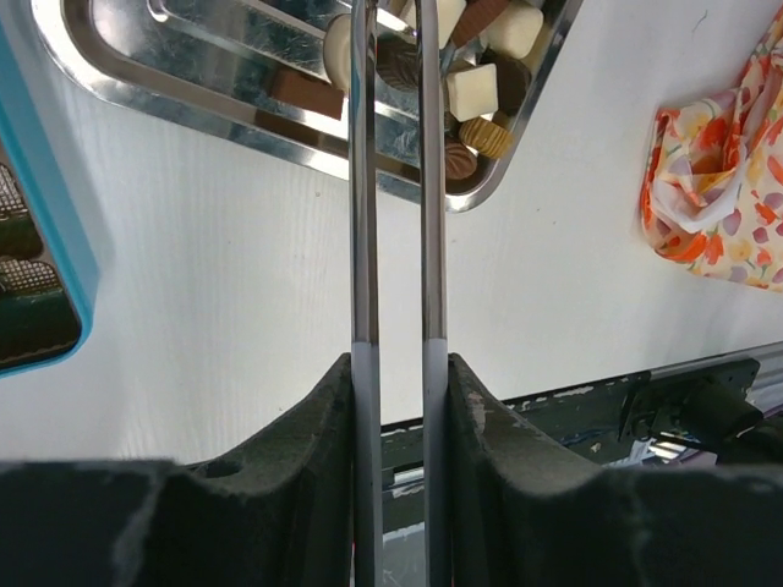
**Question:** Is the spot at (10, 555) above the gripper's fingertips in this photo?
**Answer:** no

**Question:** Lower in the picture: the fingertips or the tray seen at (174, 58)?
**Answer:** the fingertips

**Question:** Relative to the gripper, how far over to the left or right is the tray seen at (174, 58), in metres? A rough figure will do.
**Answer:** 0.11 metres to the left

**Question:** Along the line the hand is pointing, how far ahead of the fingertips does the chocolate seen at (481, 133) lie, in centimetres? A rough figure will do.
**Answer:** about 19 centimetres

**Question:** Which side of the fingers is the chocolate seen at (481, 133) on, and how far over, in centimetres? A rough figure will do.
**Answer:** 5 centimetres to the right

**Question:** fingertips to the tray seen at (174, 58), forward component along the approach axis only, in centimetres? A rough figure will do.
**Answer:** about 17 centimetres

